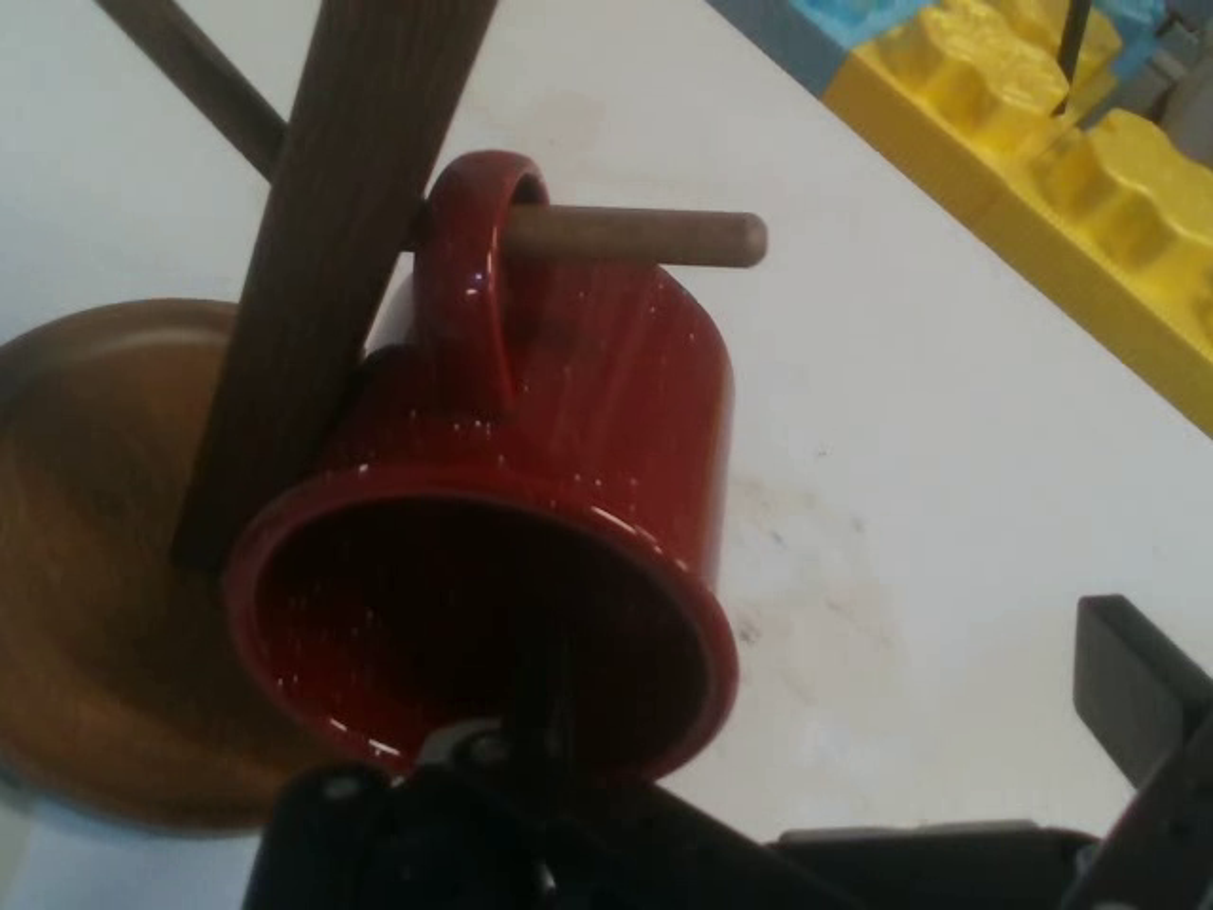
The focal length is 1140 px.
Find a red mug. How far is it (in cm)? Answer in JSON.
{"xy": [520, 473], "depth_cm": 19.5}
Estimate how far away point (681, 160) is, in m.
0.498
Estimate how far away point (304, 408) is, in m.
0.226
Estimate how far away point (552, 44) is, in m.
0.506
